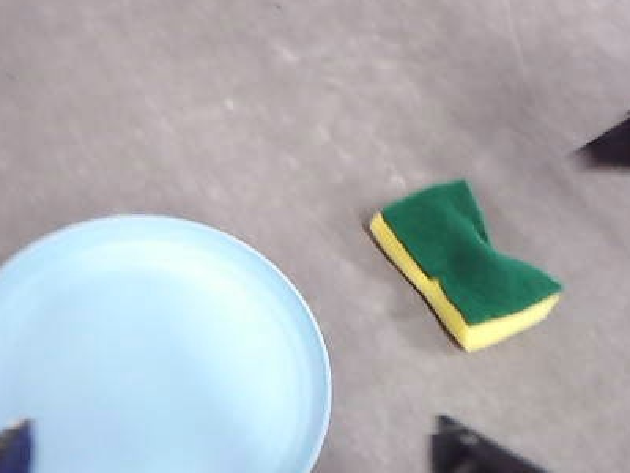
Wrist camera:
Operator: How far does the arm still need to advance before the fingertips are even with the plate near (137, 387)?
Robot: 9.2 inches
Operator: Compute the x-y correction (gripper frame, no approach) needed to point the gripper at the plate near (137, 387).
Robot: 2.0 inches to the left and 4.4 inches down
